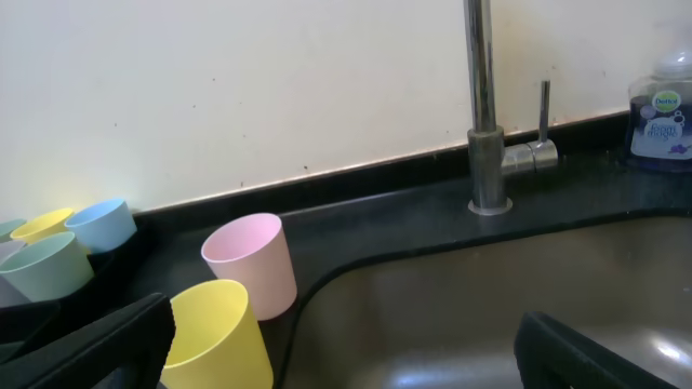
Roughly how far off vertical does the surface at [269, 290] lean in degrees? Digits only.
3

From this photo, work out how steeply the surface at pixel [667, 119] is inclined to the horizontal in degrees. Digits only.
81

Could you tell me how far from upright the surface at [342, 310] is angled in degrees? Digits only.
9

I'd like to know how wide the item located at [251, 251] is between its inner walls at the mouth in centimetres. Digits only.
6.8

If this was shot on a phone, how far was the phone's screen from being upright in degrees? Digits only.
27

